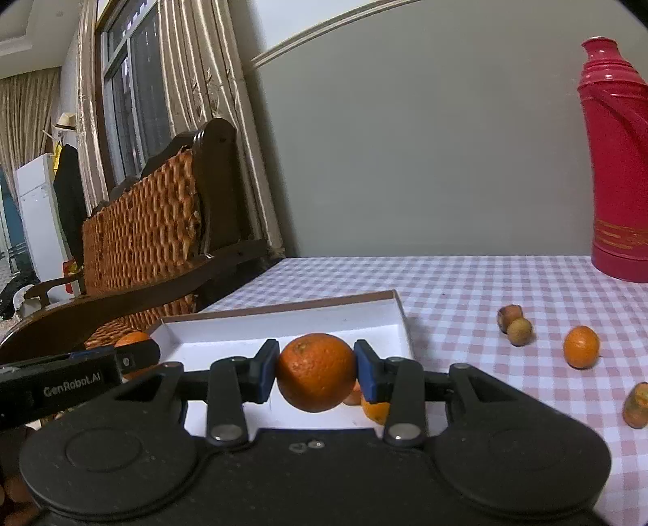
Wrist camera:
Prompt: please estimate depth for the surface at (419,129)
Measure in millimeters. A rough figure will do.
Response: 507 millimeters

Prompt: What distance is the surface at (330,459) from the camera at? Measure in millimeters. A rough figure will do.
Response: 50 millimeters

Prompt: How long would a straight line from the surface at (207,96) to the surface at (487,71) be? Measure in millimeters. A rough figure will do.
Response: 686 millimeters

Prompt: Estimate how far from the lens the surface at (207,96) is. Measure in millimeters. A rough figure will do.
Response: 684 millimeters

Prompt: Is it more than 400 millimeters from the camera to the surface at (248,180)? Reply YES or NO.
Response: YES

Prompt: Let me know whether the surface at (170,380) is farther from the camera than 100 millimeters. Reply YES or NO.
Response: NO

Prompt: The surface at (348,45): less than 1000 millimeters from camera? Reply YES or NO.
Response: YES

